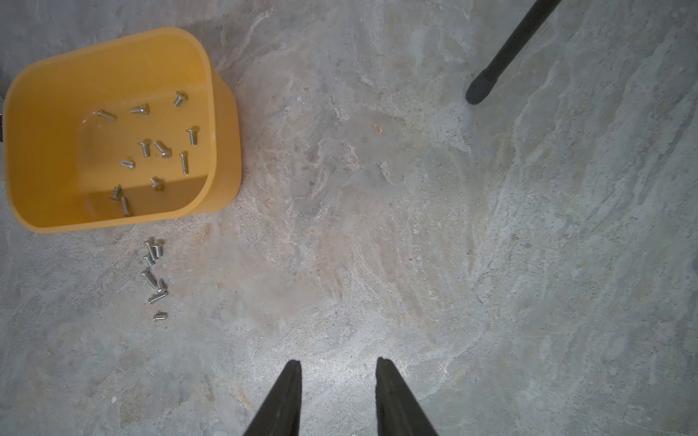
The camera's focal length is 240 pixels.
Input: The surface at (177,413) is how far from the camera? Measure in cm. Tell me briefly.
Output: Seen from the camera, the surface at (177,413) lies at a depth of 29.7 cm.
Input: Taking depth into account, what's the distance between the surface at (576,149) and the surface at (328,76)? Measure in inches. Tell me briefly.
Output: As the crow flies, the surface at (576,149) to the surface at (328,76) is 9.9 in.
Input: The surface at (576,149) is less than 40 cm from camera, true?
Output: Yes.
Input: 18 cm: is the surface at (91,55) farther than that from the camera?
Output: Yes.
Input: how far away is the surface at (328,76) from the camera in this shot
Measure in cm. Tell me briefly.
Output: The surface at (328,76) sits 26.7 cm from the camera.
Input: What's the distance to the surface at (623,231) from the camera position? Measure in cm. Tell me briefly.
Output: The camera sees the surface at (623,231) at a depth of 22.0 cm.
